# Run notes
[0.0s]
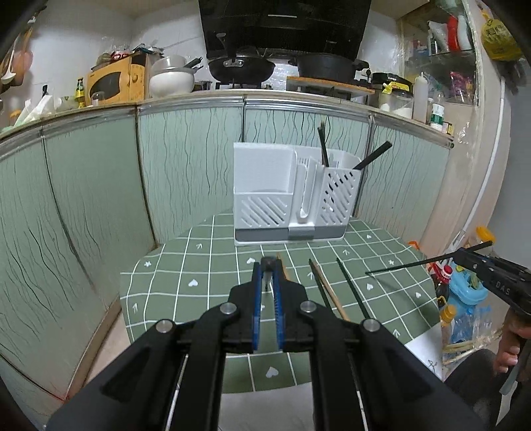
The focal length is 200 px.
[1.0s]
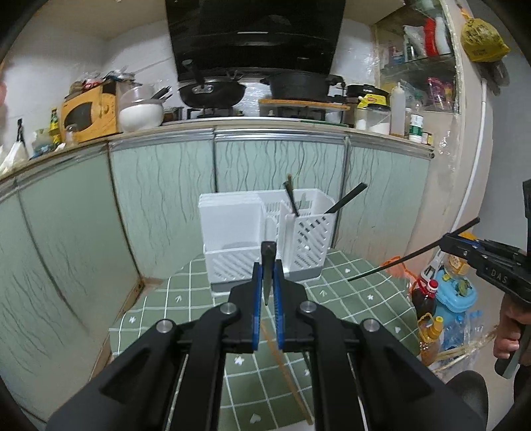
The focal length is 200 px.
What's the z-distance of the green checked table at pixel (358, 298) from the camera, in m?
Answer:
0.377 metres.
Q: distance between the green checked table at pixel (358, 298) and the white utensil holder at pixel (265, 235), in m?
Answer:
0.242 metres.
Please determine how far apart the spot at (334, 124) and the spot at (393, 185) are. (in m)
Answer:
0.338 metres.
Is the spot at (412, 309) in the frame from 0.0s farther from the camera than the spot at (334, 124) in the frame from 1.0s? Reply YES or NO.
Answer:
NO.
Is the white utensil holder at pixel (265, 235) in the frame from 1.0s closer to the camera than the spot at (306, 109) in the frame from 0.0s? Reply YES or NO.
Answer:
YES.
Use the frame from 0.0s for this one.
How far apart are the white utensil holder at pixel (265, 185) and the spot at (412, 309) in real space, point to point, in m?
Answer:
0.349 metres.
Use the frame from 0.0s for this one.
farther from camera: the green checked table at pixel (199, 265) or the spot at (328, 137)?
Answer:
The spot at (328, 137).
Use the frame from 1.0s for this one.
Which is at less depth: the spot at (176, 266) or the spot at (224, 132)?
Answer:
The spot at (224, 132).
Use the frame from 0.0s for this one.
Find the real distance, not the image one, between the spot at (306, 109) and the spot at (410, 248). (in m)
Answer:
0.533 metres.
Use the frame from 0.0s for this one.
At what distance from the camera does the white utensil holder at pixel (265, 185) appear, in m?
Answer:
0.362 metres.
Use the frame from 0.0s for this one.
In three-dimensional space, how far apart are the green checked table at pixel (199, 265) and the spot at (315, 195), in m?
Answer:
0.248 metres.
